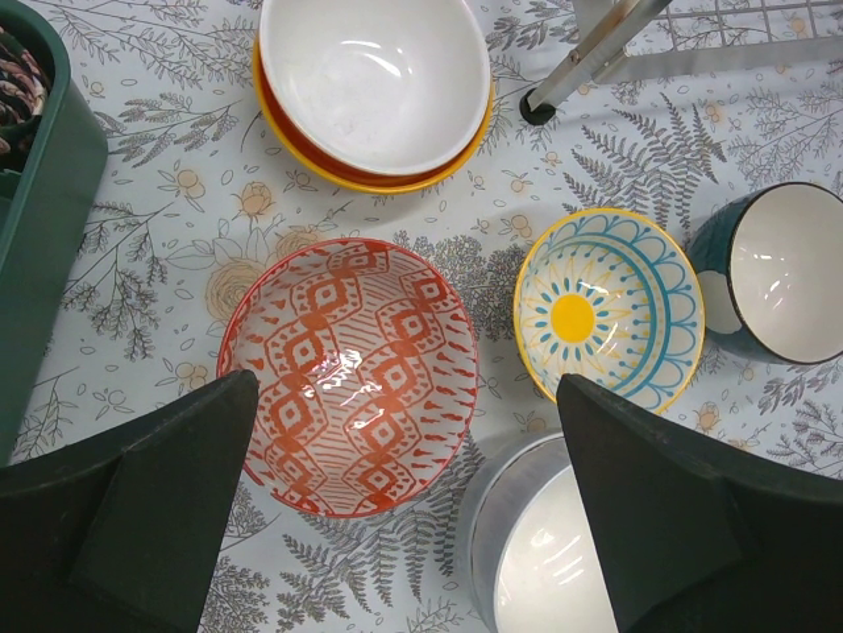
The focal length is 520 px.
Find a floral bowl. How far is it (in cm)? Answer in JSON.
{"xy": [607, 289], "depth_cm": 33.3}
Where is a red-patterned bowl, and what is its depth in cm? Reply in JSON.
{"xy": [352, 332], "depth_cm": 26.2}
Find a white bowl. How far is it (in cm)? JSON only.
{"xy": [382, 79], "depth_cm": 29.4}
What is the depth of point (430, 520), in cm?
31.0
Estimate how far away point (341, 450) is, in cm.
25.0
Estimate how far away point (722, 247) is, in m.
0.303
